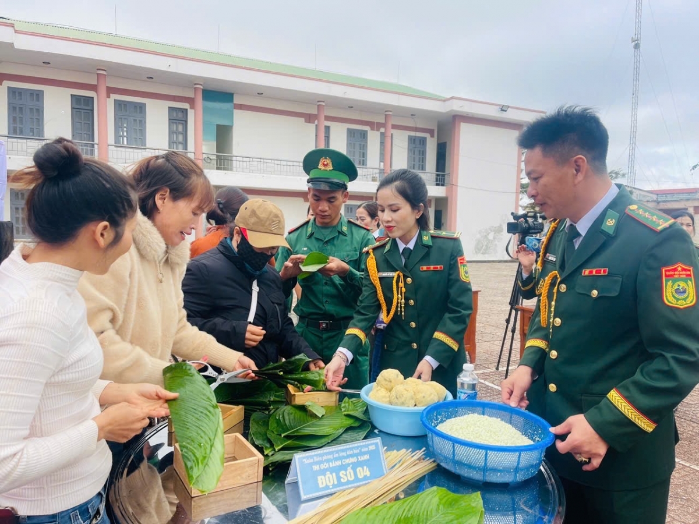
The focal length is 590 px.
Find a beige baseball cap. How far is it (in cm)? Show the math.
Position in the image: (262, 223)
Opposite edges: (244, 203), (289, 248)
Size in pixels = √((289 − 244)² + (248 − 203)²) = 64 px
Real size ≈ 25.7 cm
Depth = focal length × real size ÷ size in pixels = 590 × 25.7 ÷ 64 = 236.9 cm
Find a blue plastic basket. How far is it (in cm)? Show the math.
Position in the image: (487, 453)
Opposite edges: (427, 431), (543, 453)
Size in pixels = √((543 − 427)² + (453 − 431)²) = 118 px
Real size ≈ 30.9 cm
Depth = focal length × real size ÷ size in pixels = 590 × 30.9 ÷ 118 = 154.5 cm
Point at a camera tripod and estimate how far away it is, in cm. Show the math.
Position in the image: (513, 329)
Opposite edges: (504, 377), (520, 264)
Size in pixels = √((520 − 504)² + (377 − 264)²) = 114 px
Real size ≈ 84.4 cm
Depth = focal length × real size ÷ size in pixels = 590 × 84.4 ÷ 114 = 436.8 cm
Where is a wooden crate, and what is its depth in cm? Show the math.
Position in the image: (233, 464)
Opposite edges: (177, 474), (263, 459)
Size in pixels = √((263 − 177)² + (474 − 459)²) = 87 px
Real size ≈ 22.0 cm
Depth = focal length × real size ÷ size in pixels = 590 × 22.0 ÷ 87 = 149.2 cm
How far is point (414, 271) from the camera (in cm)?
246.2
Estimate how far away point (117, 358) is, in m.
1.637
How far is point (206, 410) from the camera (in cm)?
150.5
